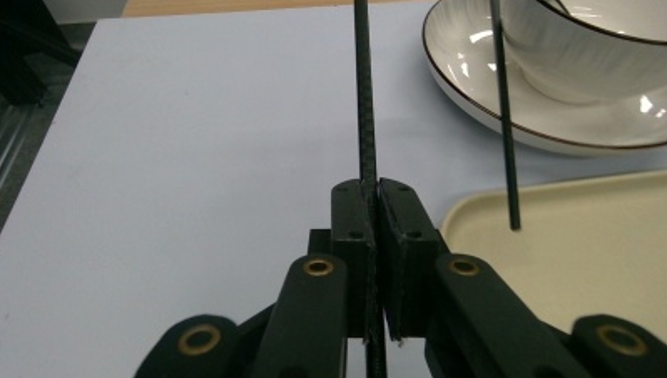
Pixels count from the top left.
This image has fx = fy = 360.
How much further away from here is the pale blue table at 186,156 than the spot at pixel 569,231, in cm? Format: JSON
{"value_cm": 3.2}
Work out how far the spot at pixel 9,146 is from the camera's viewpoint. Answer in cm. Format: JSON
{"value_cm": 106.0}
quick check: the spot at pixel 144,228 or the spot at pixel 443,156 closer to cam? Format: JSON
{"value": "spot at pixel 144,228"}
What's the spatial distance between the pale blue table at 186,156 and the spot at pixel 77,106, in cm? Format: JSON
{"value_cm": 9.7}
